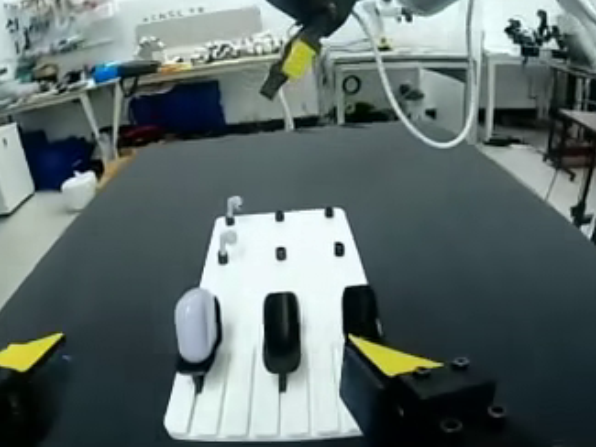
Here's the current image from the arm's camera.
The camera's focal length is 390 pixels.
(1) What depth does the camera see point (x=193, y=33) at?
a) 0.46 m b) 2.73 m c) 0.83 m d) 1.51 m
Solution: b
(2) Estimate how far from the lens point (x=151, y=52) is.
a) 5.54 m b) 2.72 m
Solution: b
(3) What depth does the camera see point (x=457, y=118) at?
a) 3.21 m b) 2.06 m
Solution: a
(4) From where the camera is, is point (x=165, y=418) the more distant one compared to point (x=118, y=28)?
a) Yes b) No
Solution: b
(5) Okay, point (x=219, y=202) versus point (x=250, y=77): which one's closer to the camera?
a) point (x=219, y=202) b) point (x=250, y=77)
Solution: a
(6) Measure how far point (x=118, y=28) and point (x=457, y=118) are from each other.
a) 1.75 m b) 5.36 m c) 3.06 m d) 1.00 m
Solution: c
